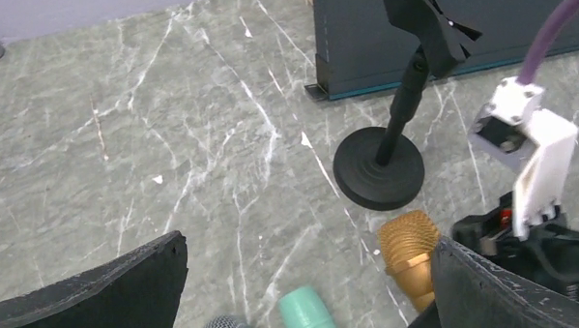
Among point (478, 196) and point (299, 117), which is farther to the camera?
point (299, 117)

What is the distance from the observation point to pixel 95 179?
485mm

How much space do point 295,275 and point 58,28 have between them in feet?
1.516

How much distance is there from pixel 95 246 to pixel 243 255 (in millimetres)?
153

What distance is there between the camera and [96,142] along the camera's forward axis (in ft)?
1.672

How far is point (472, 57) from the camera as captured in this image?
0.560 m

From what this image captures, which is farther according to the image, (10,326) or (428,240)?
(428,240)

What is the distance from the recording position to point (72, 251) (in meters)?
0.441

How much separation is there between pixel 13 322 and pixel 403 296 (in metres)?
0.403

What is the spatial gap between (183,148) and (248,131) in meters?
0.081

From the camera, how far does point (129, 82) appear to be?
1.826 ft

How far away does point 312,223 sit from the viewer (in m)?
0.463

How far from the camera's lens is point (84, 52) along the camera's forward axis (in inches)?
22.86

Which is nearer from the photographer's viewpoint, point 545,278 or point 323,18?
point 545,278

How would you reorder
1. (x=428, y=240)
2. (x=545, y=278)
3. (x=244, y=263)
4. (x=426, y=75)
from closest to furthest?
(x=545, y=278) < (x=428, y=240) < (x=426, y=75) < (x=244, y=263)

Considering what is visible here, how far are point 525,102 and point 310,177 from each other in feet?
1.017

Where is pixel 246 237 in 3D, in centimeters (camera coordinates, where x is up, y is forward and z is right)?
(-8.0, 45.3, -4.5)

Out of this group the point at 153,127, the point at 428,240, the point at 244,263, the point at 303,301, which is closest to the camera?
the point at 428,240

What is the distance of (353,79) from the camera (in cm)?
52.4

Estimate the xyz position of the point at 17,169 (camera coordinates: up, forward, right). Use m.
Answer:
(-0.008, 0.488, -0.300)

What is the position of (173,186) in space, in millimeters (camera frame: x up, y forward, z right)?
(-26, 482, -129)

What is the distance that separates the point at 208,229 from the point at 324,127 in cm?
19.2

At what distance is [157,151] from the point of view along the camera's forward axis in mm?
506
